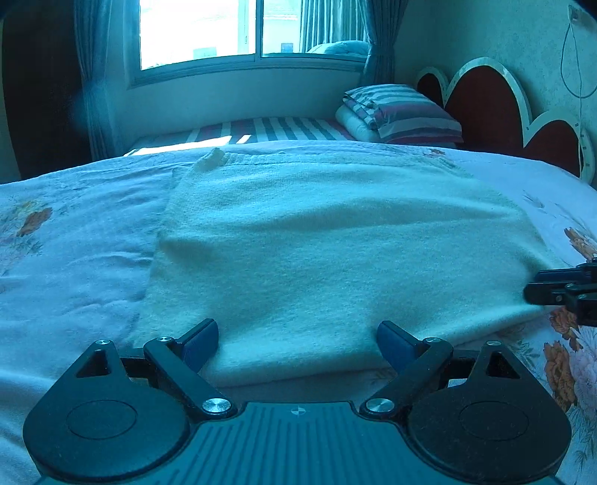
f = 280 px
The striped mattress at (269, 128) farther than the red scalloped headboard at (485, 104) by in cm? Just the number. 43.6
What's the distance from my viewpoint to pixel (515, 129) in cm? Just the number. 94.0
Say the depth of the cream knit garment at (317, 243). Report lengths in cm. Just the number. 20.2
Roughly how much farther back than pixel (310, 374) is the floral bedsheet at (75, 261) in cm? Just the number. 6.3
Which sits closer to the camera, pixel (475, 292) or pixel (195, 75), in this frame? pixel (475, 292)
